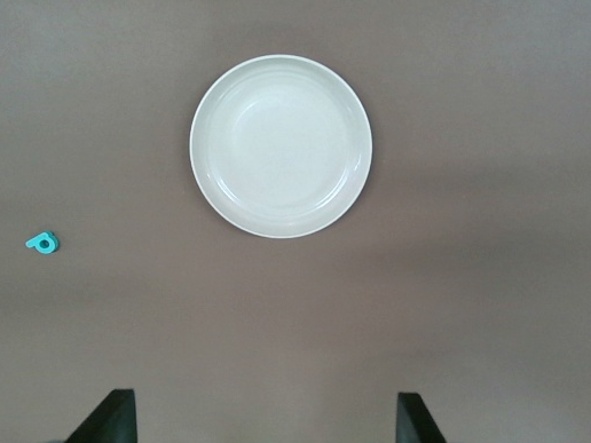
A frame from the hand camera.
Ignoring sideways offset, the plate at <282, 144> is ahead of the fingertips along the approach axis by 0.354 metres.
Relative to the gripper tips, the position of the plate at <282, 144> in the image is higher.
